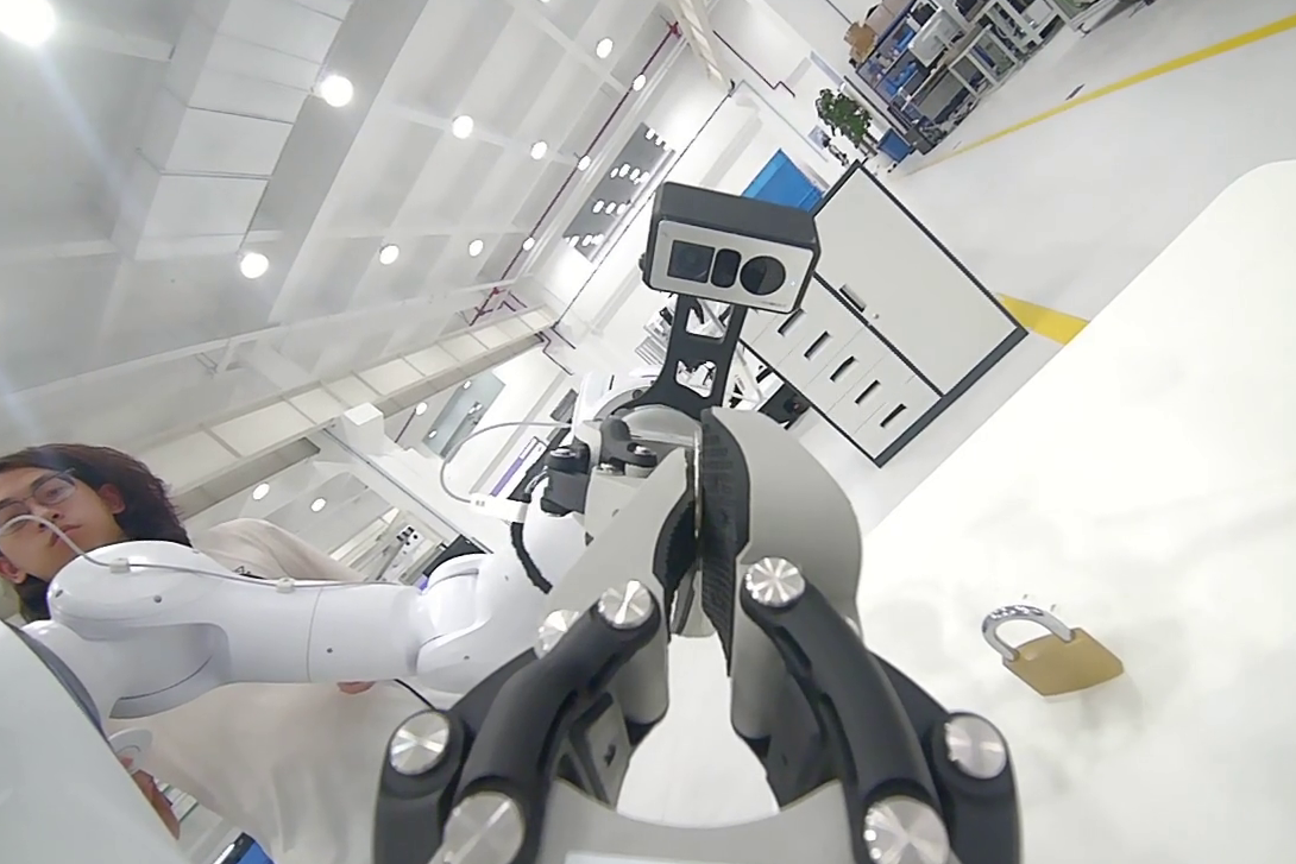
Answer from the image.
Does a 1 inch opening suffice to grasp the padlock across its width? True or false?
False.
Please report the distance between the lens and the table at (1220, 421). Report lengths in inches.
11.4 inches.
